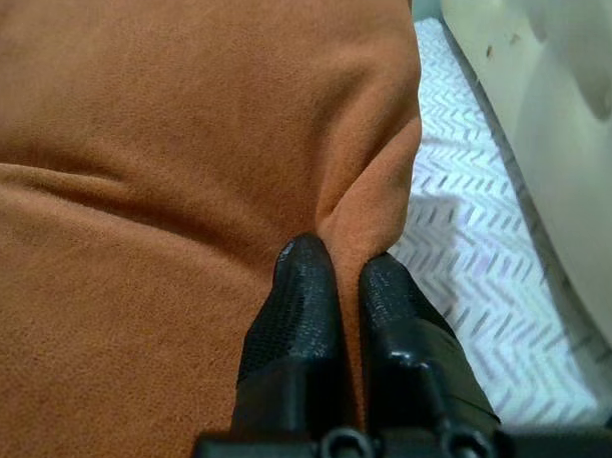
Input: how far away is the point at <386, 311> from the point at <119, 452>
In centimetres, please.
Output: About 6.1 centimetres
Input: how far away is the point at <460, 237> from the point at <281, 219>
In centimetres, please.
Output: About 36.3 centimetres
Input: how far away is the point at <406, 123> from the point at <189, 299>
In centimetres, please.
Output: About 7.4 centimetres
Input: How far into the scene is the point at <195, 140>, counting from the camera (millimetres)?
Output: About 113 millimetres
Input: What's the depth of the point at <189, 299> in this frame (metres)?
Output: About 0.100 metres
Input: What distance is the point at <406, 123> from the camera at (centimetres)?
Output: About 11.2 centimetres
